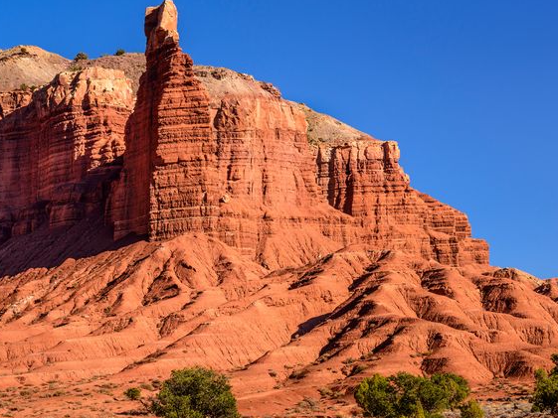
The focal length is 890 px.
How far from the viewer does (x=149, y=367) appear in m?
73.6

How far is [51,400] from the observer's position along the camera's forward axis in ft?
212

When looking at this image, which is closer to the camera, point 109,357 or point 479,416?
point 479,416

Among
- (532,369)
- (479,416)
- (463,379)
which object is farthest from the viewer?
(532,369)

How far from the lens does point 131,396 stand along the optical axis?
6447 cm

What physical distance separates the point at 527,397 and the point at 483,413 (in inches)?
507

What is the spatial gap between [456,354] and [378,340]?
24.0 ft

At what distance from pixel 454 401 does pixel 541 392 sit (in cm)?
1529

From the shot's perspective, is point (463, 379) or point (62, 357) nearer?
point (463, 379)

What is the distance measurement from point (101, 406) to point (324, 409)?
15768mm

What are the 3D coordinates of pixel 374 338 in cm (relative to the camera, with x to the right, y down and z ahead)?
(855, 1159, 7962)

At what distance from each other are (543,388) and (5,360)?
50.2 metres

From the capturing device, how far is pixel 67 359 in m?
76.4

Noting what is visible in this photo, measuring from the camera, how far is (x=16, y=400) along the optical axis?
65.0m

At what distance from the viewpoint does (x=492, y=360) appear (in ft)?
254

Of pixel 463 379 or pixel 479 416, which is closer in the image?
pixel 479 416

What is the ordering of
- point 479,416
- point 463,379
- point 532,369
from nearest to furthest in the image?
point 479,416, point 463,379, point 532,369

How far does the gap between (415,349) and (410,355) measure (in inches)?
71.9

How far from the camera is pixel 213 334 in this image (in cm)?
7996

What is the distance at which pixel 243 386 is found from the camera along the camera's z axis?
7035cm

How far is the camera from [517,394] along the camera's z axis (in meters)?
66.3

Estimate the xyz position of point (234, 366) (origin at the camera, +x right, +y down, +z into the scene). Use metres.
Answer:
(-3.90, 13.82, 77.81)

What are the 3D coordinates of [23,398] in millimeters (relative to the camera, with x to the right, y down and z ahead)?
(-18832, 14017, 65968)
